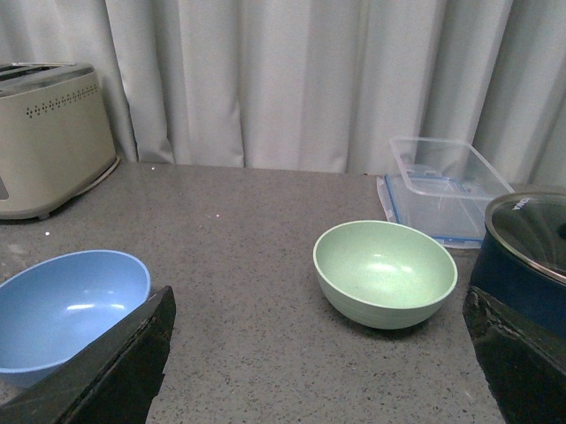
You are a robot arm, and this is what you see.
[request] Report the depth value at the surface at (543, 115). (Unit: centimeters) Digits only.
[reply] 58.1
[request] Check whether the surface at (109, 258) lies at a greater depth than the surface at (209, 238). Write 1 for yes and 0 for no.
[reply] 0
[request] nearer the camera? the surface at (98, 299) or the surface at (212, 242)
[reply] surface at (98, 299)
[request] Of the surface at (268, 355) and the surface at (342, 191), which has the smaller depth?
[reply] surface at (268, 355)
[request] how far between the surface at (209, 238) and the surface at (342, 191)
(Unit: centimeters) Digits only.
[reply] 24.7
